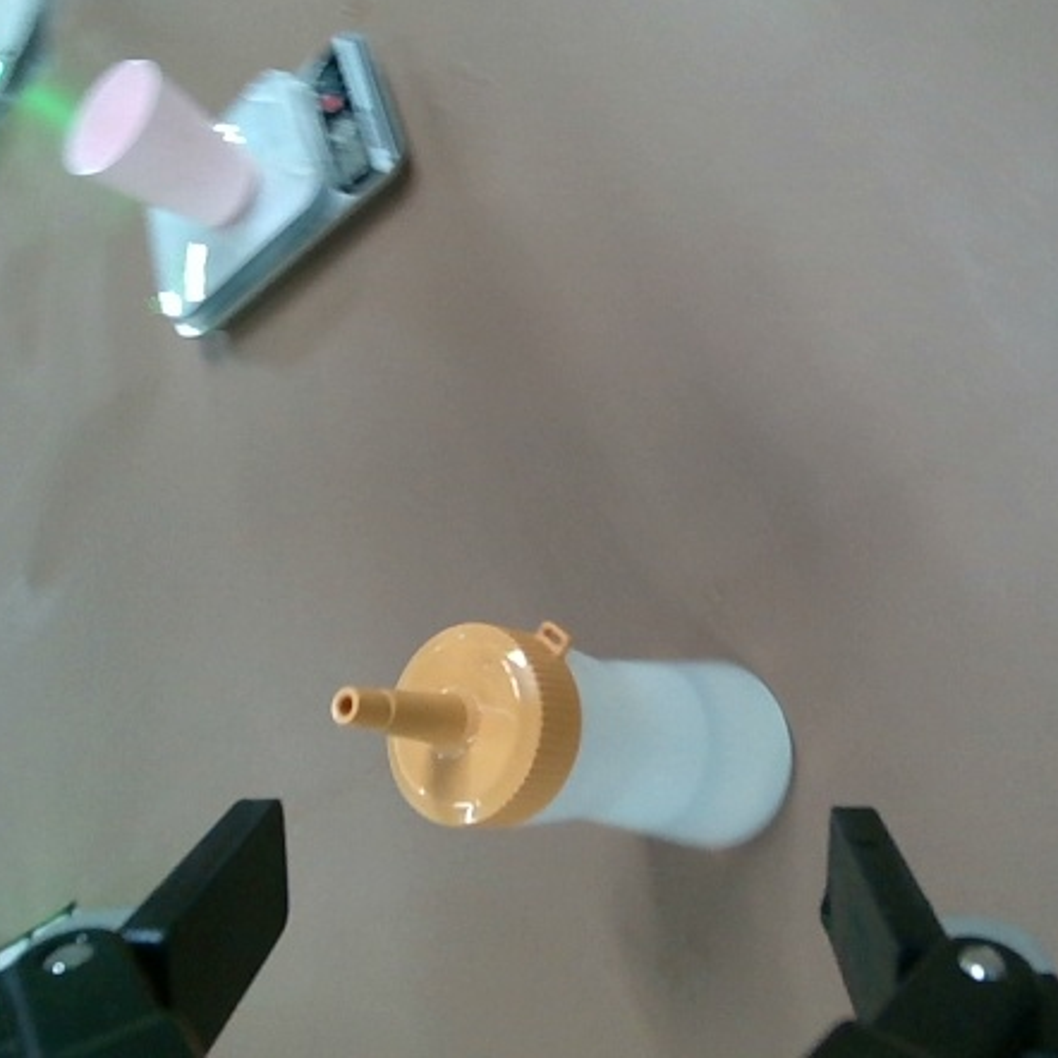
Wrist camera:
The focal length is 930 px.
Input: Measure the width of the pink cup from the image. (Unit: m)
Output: 0.069
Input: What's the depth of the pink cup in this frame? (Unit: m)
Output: 0.524
